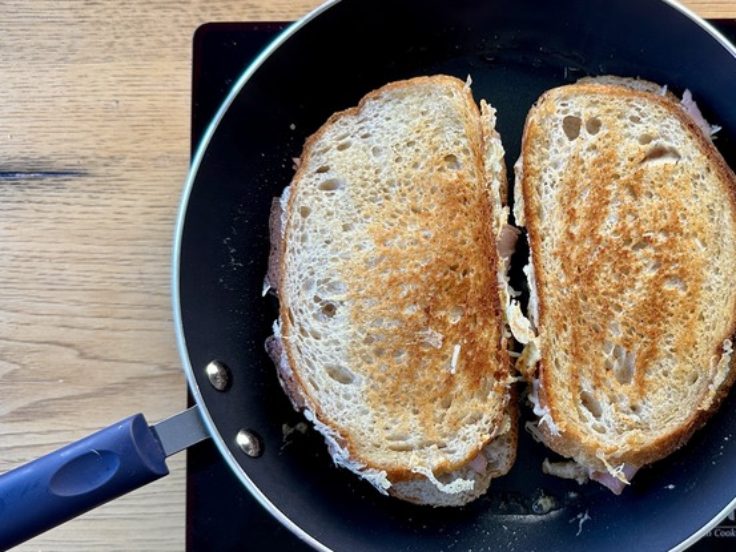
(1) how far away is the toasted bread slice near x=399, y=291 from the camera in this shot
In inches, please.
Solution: ~19.5 inches
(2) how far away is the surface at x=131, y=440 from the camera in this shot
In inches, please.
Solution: ~17.4 inches
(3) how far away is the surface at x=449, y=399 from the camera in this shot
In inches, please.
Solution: ~19.9 inches
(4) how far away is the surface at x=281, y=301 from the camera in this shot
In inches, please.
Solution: ~19.9 inches
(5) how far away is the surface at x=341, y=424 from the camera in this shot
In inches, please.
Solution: ~19.8 inches
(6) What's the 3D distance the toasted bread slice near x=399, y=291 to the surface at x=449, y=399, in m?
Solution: ~0.050 metres
